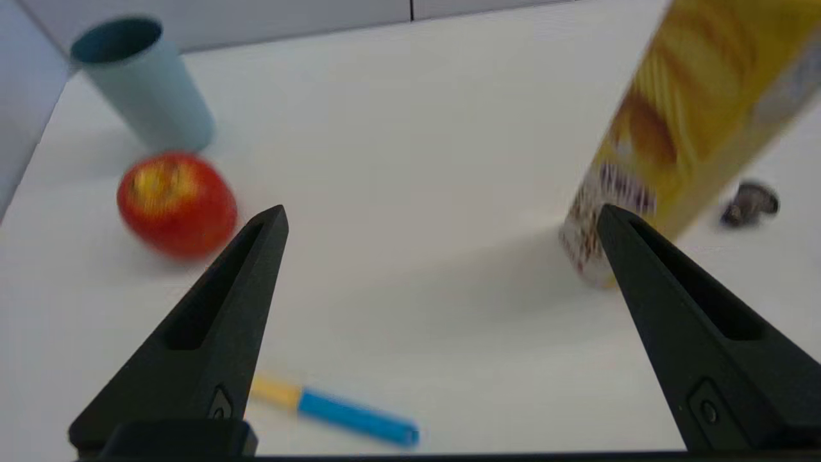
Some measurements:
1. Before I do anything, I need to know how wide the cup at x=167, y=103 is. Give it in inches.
about 2.7 inches
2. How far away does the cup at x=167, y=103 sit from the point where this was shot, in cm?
about 34.8 centimeters
